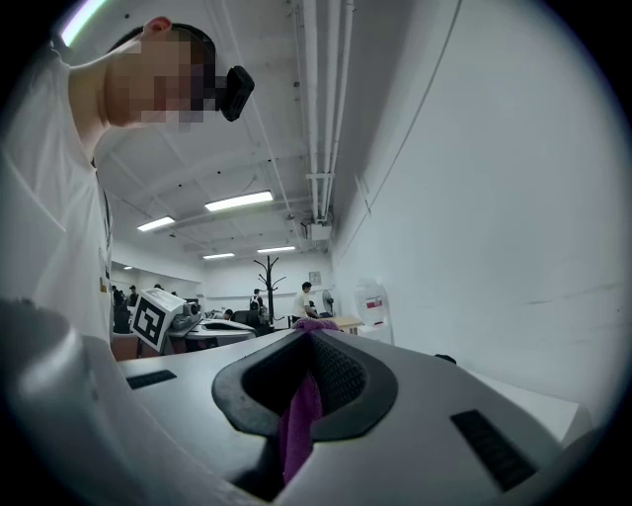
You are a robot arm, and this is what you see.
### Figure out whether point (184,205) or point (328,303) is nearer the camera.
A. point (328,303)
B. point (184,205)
B. point (184,205)

